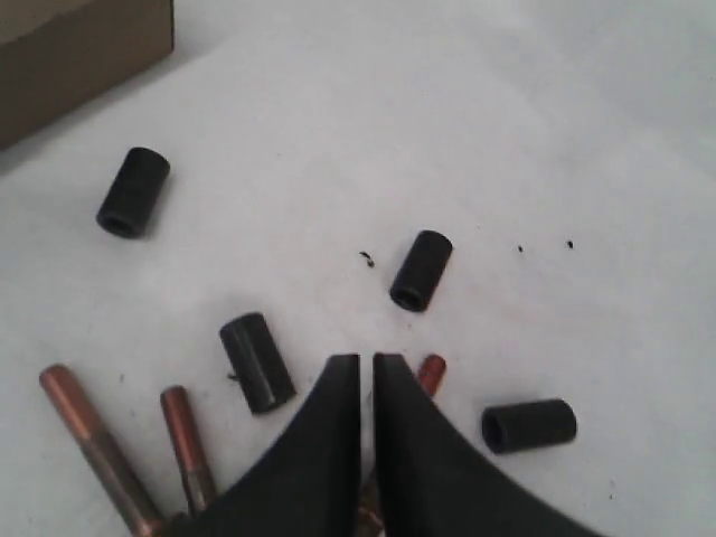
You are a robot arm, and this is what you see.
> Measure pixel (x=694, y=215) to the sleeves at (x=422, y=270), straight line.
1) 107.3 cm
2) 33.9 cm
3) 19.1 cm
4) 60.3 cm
3)
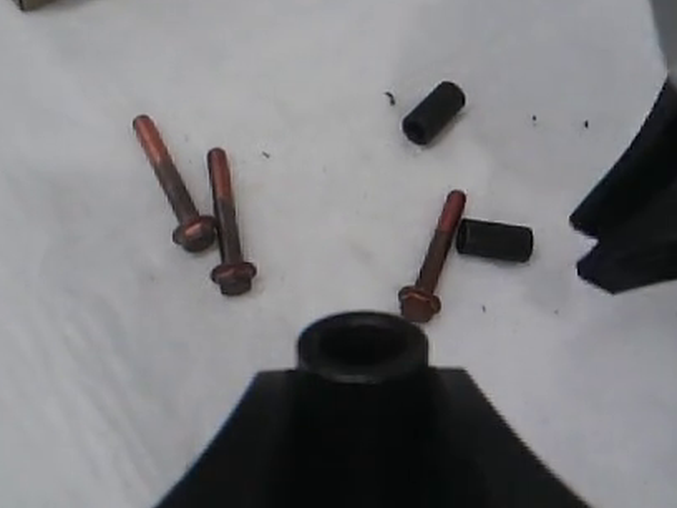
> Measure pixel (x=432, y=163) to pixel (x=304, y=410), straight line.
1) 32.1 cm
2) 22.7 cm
1)
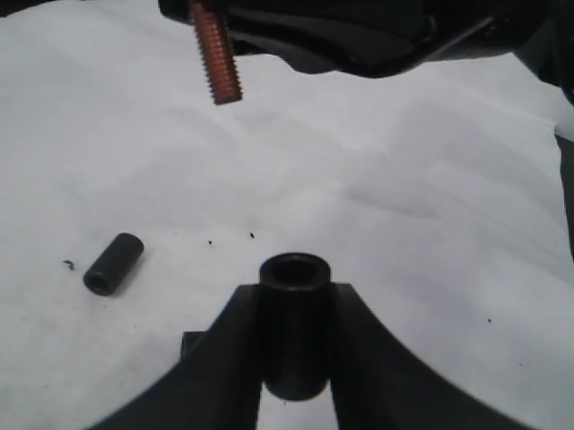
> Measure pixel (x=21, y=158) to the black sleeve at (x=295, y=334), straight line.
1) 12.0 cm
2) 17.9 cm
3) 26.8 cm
3)
